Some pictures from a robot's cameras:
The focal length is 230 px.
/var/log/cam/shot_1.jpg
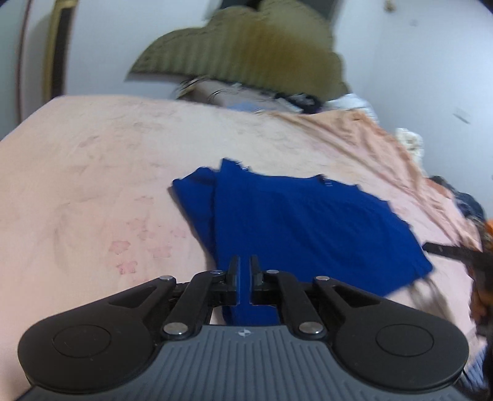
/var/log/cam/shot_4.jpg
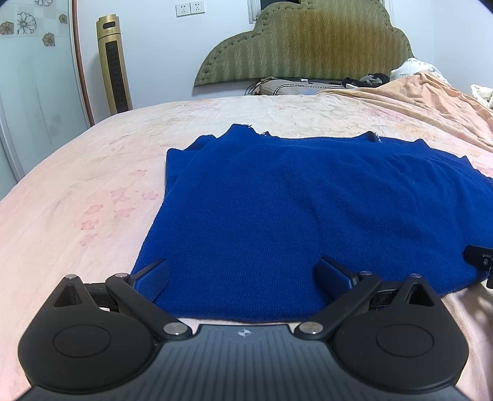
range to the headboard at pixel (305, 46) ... 120 centimetres.
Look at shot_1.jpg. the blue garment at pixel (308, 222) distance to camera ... 31 centimetres.
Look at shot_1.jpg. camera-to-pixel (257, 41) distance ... 127 centimetres.
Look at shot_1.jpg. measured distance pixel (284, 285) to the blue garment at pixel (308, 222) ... 23 centimetres.
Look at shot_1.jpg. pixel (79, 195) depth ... 24 centimetres.
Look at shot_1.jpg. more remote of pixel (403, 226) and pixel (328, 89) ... Pixel (328, 89).
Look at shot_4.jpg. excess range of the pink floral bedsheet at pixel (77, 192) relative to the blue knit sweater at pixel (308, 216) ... 8 centimetres.
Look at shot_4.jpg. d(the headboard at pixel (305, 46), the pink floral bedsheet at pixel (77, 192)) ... 152 centimetres.
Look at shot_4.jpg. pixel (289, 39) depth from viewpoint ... 116 centimetres.
